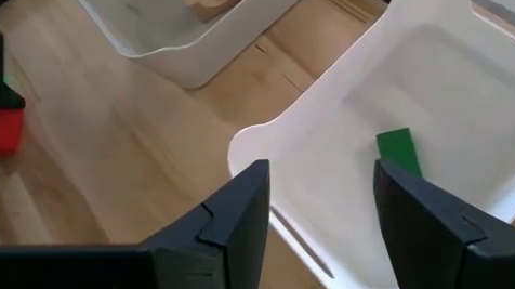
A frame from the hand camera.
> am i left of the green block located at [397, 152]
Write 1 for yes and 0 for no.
1
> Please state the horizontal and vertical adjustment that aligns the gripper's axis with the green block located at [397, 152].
6.5cm right, then 5.9cm down
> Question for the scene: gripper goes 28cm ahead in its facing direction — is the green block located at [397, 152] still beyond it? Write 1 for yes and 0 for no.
0
